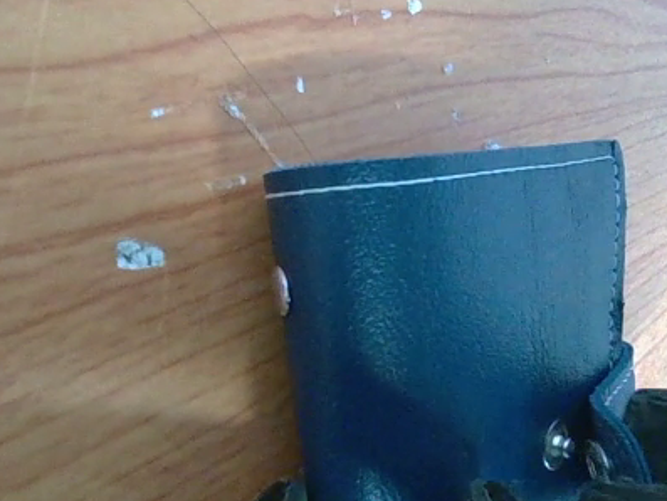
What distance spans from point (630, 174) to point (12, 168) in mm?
149

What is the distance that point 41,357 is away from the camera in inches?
2.97

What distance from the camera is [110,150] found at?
0.081 m

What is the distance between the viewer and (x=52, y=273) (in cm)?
7.6

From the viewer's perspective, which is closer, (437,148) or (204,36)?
(204,36)

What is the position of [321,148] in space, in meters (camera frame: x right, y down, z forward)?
(-0.002, -0.015, 0.102)

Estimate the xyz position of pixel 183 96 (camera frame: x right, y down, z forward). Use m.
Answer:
(-0.019, -0.020, 0.087)

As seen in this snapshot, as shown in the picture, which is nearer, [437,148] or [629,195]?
[437,148]

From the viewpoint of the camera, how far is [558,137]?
14.7cm

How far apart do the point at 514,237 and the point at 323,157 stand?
3.2 cm

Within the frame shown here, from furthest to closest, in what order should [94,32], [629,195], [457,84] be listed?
[629,195] > [457,84] > [94,32]

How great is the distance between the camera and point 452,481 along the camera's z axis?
92 millimetres

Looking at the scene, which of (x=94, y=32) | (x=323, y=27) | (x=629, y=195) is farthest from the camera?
(x=629, y=195)

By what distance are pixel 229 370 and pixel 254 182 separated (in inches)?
1.04

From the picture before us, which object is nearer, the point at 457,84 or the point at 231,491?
the point at 231,491

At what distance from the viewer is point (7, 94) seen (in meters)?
0.074

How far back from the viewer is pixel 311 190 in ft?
0.267

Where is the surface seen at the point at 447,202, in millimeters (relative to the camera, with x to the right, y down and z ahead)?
(16, -6, 89)

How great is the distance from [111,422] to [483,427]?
52mm

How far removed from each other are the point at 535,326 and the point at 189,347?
0.054 meters

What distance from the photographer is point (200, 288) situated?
0.290 feet

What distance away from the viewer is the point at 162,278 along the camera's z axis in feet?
0.278
